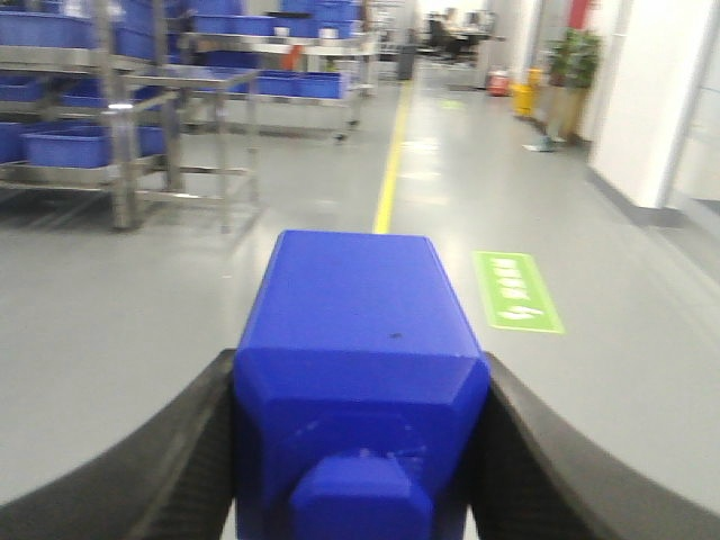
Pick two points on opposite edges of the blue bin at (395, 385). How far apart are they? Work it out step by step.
True span ≈ 4.6 cm
Endpoints: (234, 385), (488, 385)
Span in pixels = 488 - 234 = 254 px
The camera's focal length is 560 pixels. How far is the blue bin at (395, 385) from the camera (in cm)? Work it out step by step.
Depth = focal length · true span / span in pixels = 560 · 4.6 / 254 = 10.1 cm
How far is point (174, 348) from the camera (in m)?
1.923
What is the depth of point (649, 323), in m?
2.204
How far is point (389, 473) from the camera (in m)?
0.092
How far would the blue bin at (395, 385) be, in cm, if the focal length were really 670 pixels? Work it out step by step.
Depth = focal length · true span / span in pixels = 670 · 4.6 / 254 = 12.1 cm
